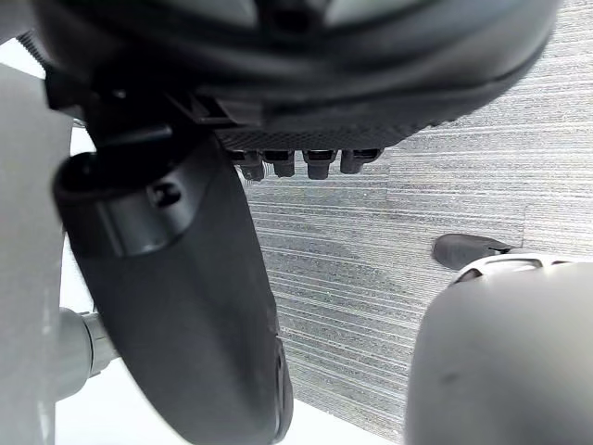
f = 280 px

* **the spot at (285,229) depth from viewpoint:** 72.6 cm.
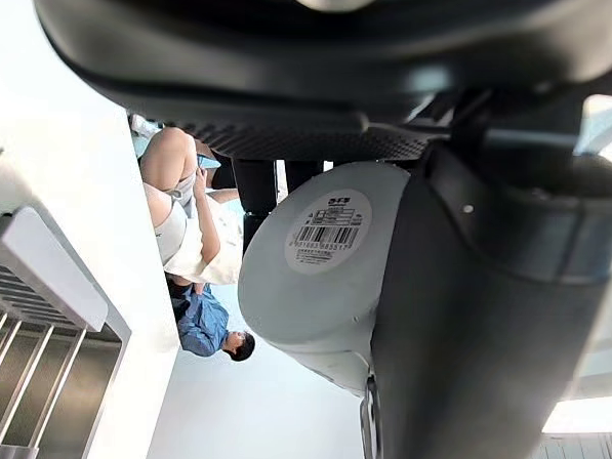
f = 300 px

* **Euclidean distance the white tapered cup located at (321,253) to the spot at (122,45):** 6.2 cm.
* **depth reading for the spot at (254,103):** 5.2 cm.
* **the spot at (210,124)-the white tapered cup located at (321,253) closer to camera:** The spot at (210,124).
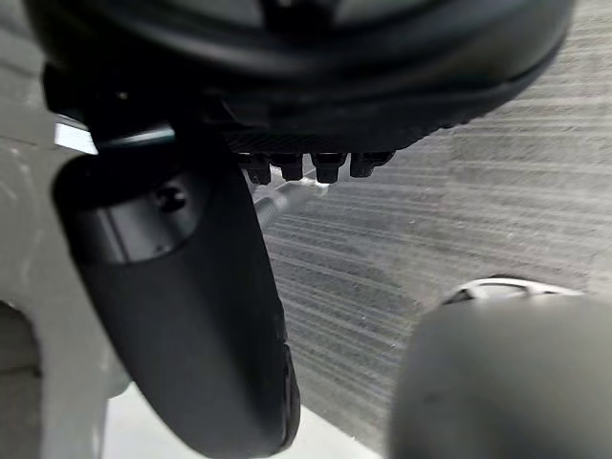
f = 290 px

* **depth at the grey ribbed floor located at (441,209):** 59.6 cm.
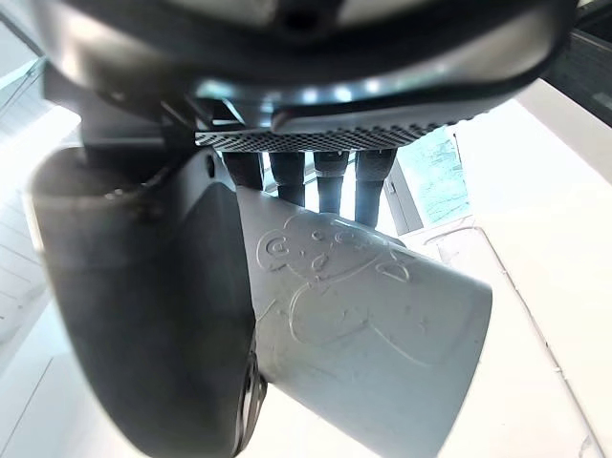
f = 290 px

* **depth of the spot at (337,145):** 8.1 cm.
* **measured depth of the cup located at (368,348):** 7.6 cm.
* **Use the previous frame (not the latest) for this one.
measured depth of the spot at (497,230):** 54.0 cm.
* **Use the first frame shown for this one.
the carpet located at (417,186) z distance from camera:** 58.3 cm.
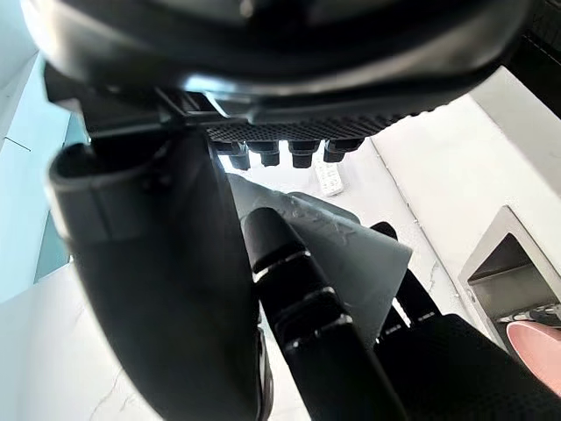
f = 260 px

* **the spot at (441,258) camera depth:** 64.5 cm.
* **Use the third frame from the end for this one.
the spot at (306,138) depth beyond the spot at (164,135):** 2.4 cm.
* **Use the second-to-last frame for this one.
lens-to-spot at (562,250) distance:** 42.0 cm.
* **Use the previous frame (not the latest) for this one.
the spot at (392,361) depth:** 7.4 cm.
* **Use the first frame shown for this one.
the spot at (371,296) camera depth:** 62.5 cm.
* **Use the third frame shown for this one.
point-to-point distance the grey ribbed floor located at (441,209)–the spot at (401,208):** 8.3 cm.
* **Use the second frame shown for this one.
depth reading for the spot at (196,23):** 4.3 cm.
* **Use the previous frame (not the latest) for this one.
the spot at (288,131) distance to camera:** 6.3 cm.
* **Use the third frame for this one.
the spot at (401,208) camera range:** 64.4 cm.
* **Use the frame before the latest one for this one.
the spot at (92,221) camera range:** 4.0 cm.
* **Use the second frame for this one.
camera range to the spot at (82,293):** 31.6 cm.
